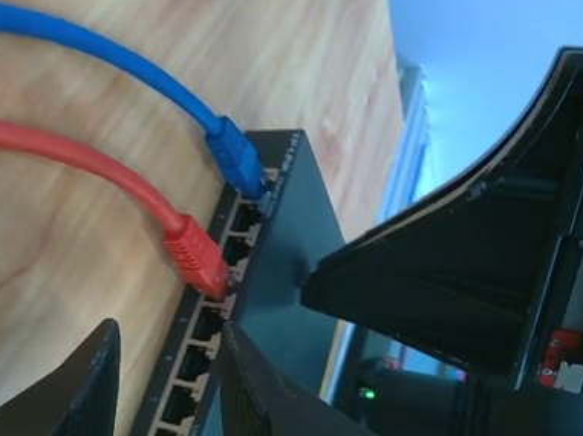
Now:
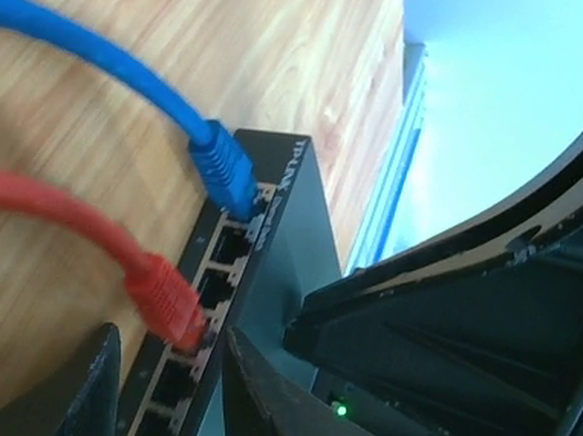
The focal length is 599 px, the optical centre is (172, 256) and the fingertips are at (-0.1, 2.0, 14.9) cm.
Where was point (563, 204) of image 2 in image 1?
[505, 148]
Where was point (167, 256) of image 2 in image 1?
[196, 219]
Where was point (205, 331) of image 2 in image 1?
[230, 280]
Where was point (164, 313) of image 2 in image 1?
[196, 261]
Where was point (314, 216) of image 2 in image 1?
[315, 197]
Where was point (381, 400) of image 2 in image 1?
[385, 334]
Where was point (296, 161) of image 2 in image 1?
[293, 149]
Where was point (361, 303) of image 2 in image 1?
[359, 254]
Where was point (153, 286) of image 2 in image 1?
[186, 240]
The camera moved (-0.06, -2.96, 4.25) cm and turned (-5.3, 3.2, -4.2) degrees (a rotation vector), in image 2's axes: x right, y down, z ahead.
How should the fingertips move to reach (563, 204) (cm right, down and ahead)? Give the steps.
Same point in image 1: (505, 148)
Lens distortion: small
Without the rotation = (505, 148) rotated by (5.3, -3.2, 4.2) degrees = (477, 117)
Parallax in y = 117 - 204 = -87 px
Pixels from centre = 117 - 256 = -139 px
Depth = (focal length * move down - pixels from centre * move ahead) / parallax = (599 * (-2.96) - (-139) * 4.25) / (-87) = (-1773.04 - (-590.75)) / (-87) = -1182.29 / (-87) = 13.6 cm
Right of the camera = (x - centre x) * depth / focal length = (563 - 172) * 13.6 / 599 = 8.9 cm
Down from the camera = (y - centre y) * depth / focal length = (204 - 256) * 13.6 / 599 = -1.2 cm
Offset = (right, down, depth) - fingertips = (8.9, -1.2, 13.6) - (-0.1, 2.0, 14.9) = (9.0, -3.2, -1.3) cm
Would closing now pinch that exact spot? no
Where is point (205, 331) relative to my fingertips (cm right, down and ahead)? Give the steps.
Same point in image 1: (230, 280)
Lens distortion: small
Without the rotation = (230, 280) rotated by (5.3, -3.2, 4.2) degrees = (197, 228)
Parallax in y = 228 - 331 = -103 px
Pixels from centre = 228 - 256 = -28 px
Depth = (focal length * move down - pixels from centre * move ahead) / parallax = (599 * (-2.96) - (-28) * 4.25) / (-103) = (-1773.04 - (-119)) / (-103) = -1654.04 / (-103) = 16.1 cm
Right of the camera = (x - centre x) * depth / focal length = (205 - 172) * 16.1 / 599 = 0.9 cm
Down from the camera = (y - centre y) * depth / focal length = (331 - 256) * 16.1 / 599 = 2.0 cm
Offset = (right, down, depth) - fingertips = (0.9, 2.0, 16.1) - (-0.1, 2.0, 14.9) = (1.0, 0.0, 1.2) cm
Would closing now pinch that exact spot? maybe
